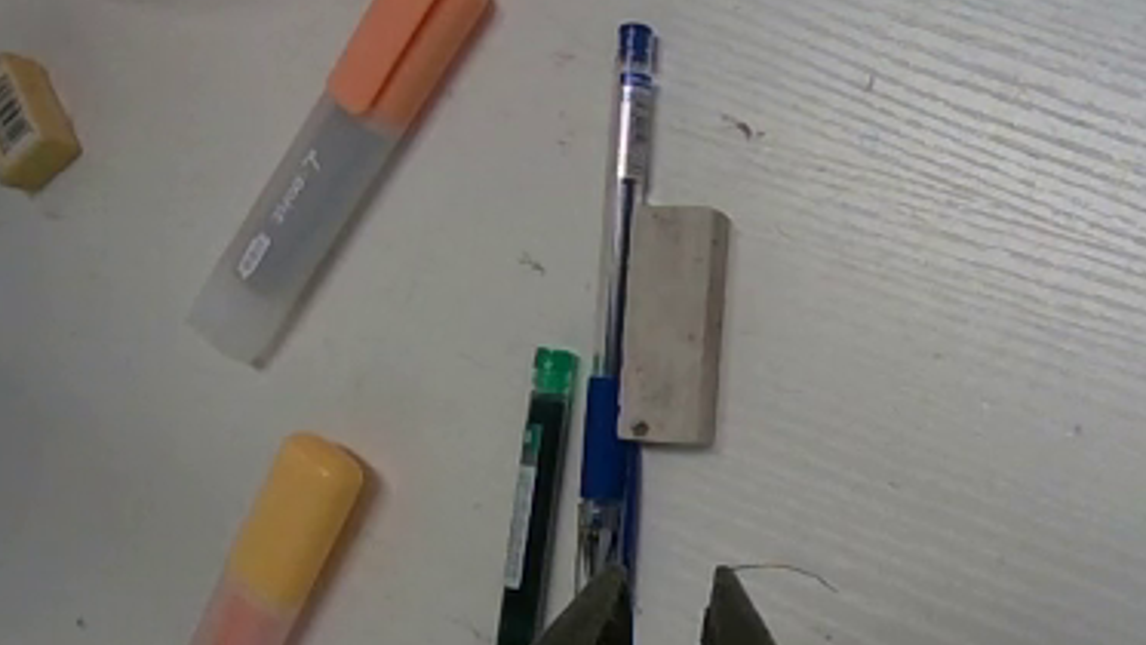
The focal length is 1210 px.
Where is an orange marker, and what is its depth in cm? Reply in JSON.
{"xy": [290, 535], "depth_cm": 30.6}
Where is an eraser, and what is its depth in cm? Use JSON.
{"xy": [23, 127], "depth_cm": 34.1}
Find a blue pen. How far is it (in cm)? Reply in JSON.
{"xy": [609, 465], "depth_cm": 28.6}
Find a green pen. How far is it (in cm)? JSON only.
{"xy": [536, 505], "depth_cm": 29.4}
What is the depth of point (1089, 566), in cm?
25.6
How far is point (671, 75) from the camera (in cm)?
28.8
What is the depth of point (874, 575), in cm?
27.2
